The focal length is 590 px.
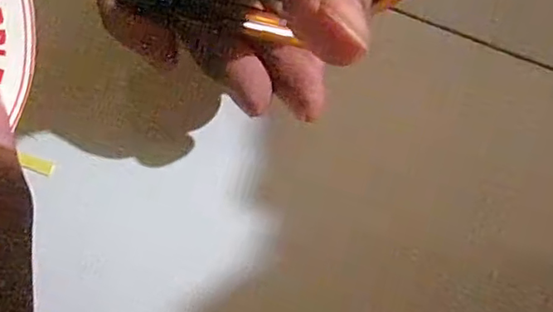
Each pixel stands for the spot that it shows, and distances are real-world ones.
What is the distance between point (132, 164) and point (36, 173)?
0.033 meters

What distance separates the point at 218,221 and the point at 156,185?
0.079ft

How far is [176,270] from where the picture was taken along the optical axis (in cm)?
18.8

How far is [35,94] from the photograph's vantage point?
0.194 m

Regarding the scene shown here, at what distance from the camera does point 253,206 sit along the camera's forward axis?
0.197 m

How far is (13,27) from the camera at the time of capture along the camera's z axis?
11.9cm

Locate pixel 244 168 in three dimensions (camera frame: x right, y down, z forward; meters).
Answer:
(-0.011, 0.004, 0.200)

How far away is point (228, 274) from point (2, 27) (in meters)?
0.106

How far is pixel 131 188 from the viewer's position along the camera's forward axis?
0.194 meters

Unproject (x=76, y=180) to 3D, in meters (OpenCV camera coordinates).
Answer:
(-0.067, 0.009, 0.191)

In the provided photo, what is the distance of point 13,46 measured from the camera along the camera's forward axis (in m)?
0.120

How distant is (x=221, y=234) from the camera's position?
0.193 meters

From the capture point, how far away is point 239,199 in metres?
0.197

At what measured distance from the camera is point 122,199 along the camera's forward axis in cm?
19.2

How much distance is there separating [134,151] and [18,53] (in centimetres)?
8.0

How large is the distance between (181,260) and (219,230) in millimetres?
15

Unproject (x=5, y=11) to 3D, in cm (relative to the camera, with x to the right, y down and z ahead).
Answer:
(-5.9, -3.1, 11.8)

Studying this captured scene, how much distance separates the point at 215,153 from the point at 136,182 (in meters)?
0.029
